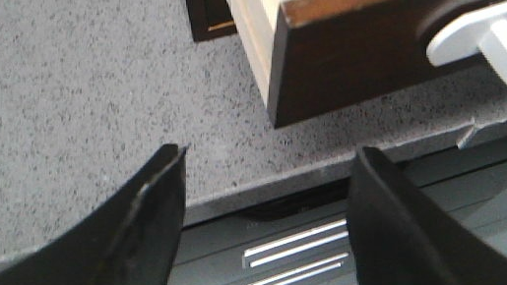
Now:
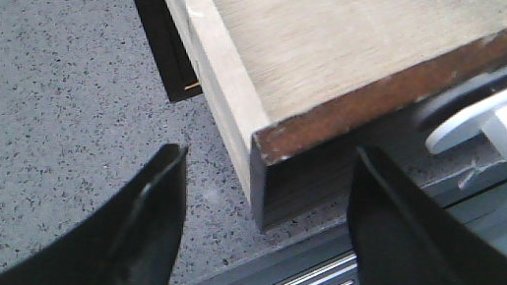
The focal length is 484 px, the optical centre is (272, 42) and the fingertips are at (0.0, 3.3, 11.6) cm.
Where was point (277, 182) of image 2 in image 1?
[296, 59]
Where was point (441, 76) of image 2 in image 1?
out of view
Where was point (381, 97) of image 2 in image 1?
out of view
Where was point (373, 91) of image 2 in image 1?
out of view
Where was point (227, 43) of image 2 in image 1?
out of view
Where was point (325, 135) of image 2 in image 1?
[341, 8]
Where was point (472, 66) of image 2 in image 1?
out of view
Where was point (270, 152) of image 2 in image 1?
[293, 17]
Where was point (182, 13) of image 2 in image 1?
out of view
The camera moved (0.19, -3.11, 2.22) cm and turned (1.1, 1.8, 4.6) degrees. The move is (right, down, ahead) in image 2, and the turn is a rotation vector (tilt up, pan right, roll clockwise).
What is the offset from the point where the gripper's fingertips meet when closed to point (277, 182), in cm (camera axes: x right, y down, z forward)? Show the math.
In image 1: (296, 59)
Lens distortion: small
Corrected for the turn = (296, 59) rotated by (-1.1, -1.8, -4.6) degrees = (282, 67)
Parallax in y = 67 − 182 = -115 px
Pixels from centre = 67 − 42 = 25 px
Depth = (focal length × move down − pixels from centre × move ahead) ÷ parallax = (484 × (-3.11) − 25 × 2.22) ÷ (-115) = (-1505.24 − 55.5) ÷ (-115) = -1560.74 ÷ (-115) = 13.6 cm
Right of the camera = (x − centre x) × depth ÷ focal length = (277 − 272) × 13.6 ÷ 484 = 0.1 cm
Down from the camera = (y − centre y) × depth ÷ focal length = (182 − 42) × 13.6 ÷ 484 = 3.9 cm
From the fingertips = (right, down, depth) − fingertips = (0.1, 3.9, 13.6) − (0.0, 3.3, 11.6) = (0.1, 0.6, 2.0) cm
Is that point where the fingertips would close? no
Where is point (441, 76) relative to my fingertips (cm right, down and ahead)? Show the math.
In image 1: out of view, so can't triangulate
Depth by eye ≈ 12.9 cm
Right of the camera = (x − centre x) × depth ÷ focal length = (441 − 272) × 12.9 ÷ 484 = 4.5 cm
Down from the camera = (y − centre y) × depth ÷ focal length = (76 − 42) × 12.9 ÷ 484 = 0.9 cm
From the fingertips = (right, down, depth) − fingertips = (4.5, 0.9, 12.9) − (0.0, 3.3, 11.6) = (4.5, -2.4, 1.3) cm
Is that point where the fingertips would close? no
